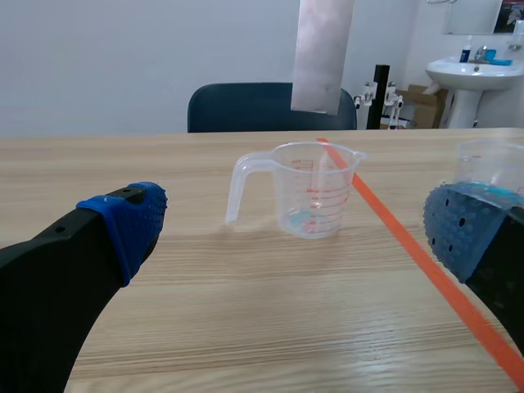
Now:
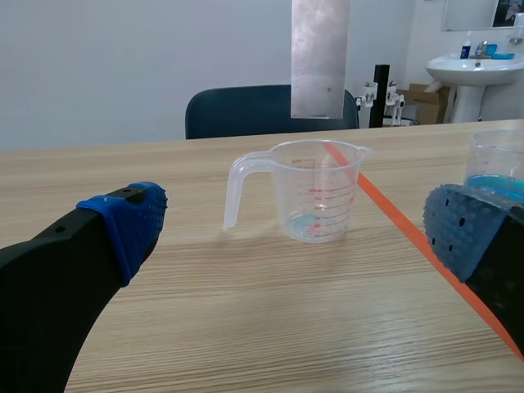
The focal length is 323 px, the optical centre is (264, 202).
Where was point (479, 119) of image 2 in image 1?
[475, 122]
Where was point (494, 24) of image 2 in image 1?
[495, 30]
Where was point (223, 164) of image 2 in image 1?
[224, 159]
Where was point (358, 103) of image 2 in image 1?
[357, 102]
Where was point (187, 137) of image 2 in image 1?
[189, 130]
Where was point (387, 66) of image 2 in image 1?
[387, 67]
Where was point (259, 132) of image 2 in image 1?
[259, 128]
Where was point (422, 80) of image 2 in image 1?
[421, 82]
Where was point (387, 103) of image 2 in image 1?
[386, 103]
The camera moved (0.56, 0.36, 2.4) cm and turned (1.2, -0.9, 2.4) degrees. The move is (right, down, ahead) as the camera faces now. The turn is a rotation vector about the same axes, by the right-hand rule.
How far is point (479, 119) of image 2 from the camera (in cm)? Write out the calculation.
Match in image 1: (475, 122)
Lens distortion: small
With the camera's turn undone = (475, 122) rotated by (-1.2, 0.9, -2.4) degrees = (478, 119)
Disparity in x = 478 - 479 = -1 px, too small to triangulate
Estimated depth ≈ 238.3 cm
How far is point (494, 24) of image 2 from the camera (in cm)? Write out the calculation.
Match in image 1: (495, 30)
Lens distortion: small
With the camera's turn undone = (495, 30) rotated by (-1.2, 0.9, -2.4) degrees = (493, 27)
Disparity in y = 27 - 24 = 3 px, too small to triangulate
Estimated depth ≈ 247.8 cm
